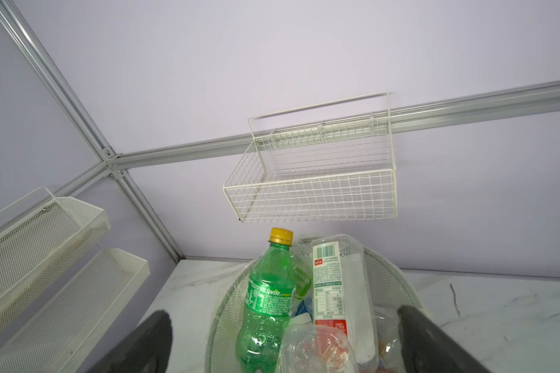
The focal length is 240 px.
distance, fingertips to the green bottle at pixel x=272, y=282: 20 centimetres.
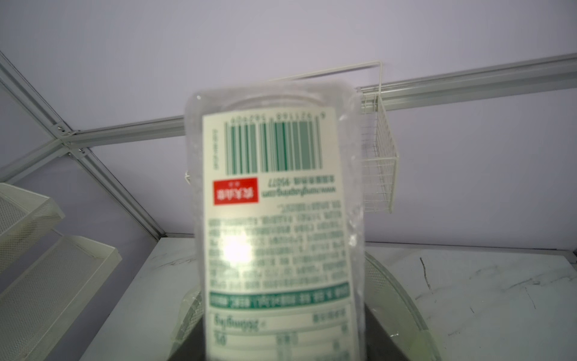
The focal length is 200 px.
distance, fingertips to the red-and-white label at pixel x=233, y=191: 6 centimetres.
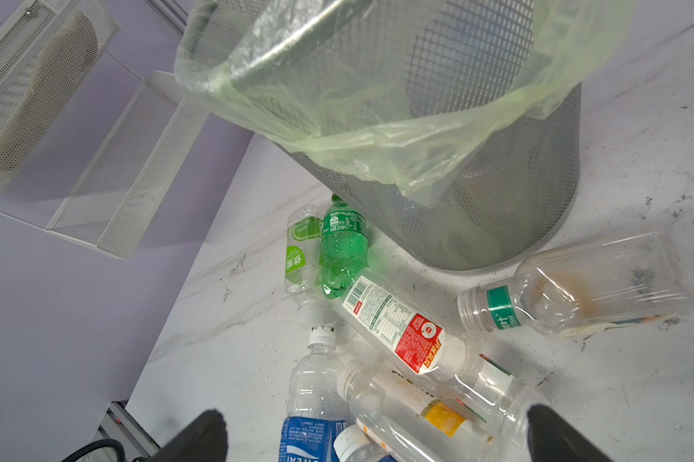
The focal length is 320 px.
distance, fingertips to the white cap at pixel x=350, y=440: 24 centimetres.
